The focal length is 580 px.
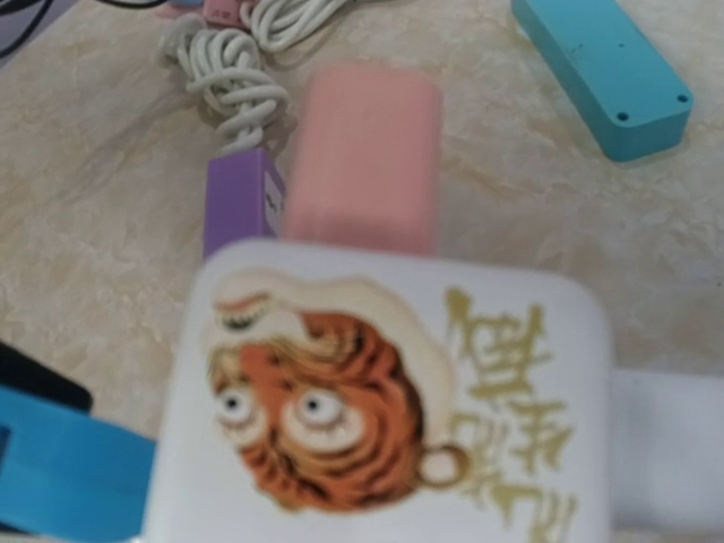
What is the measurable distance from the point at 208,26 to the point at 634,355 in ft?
1.177

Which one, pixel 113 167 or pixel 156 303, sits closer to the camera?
pixel 156 303

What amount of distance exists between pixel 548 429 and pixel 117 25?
570 millimetres

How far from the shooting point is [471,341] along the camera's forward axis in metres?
0.065

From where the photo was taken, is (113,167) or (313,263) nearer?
(313,263)

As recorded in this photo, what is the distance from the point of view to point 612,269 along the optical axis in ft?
0.889

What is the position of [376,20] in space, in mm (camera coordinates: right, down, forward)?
(14, -185, 404)

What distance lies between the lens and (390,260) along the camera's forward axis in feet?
0.231

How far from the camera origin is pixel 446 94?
1.156 feet

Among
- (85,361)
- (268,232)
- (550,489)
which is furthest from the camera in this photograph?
(85,361)

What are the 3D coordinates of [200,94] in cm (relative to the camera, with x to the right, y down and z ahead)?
(-11.7, -13.3, 41.5)

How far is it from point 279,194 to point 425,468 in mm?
279

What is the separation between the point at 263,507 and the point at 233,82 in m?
0.346

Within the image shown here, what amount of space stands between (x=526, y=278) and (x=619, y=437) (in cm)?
2.6

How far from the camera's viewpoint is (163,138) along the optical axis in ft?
1.318

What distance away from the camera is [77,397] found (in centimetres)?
9.2

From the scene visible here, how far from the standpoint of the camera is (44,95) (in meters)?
0.481

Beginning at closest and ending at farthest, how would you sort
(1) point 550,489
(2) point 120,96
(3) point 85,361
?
(1) point 550,489, (3) point 85,361, (2) point 120,96

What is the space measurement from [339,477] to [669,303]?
0.247 metres

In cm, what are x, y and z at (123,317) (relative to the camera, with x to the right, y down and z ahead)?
(-14.0, 2.7, 33.3)

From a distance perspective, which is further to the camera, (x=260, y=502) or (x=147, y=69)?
(x=147, y=69)

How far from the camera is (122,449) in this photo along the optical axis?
0.072m

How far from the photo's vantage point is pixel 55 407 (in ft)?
0.226
